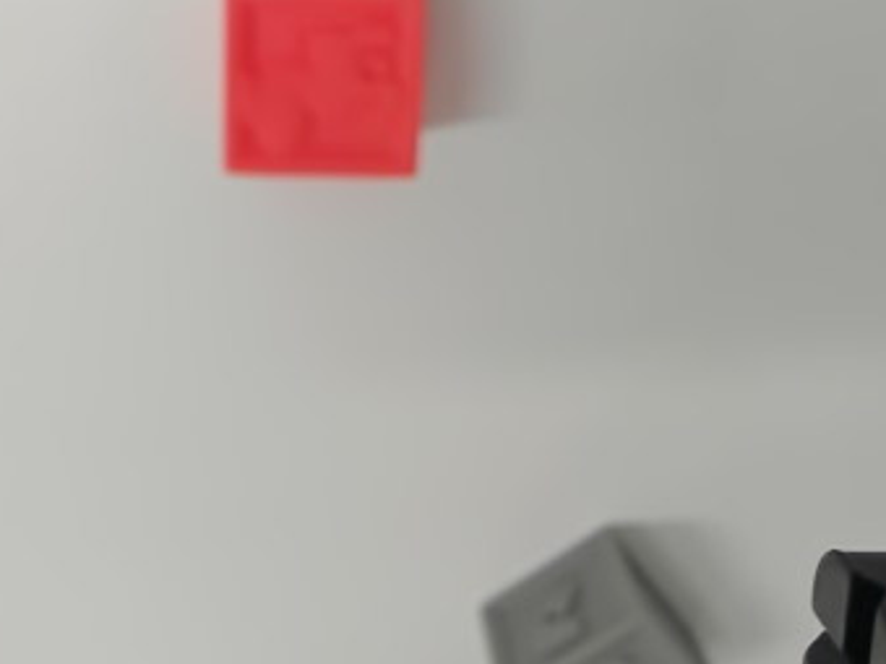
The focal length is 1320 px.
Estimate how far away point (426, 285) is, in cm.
42.7
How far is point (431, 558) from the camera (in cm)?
45.5
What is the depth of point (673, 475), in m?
0.444
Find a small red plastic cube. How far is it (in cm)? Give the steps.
Location: (321, 32)
Endpoints: (228, 65), (421, 69)
Apparent span = √((421 − 228)² + (69 − 65)²) = 193 px
True span ≈ 5.2 cm
Distance from the camera = focal length × true span / apparent span = 1320 × 5.2 / 193 = 35.6 cm
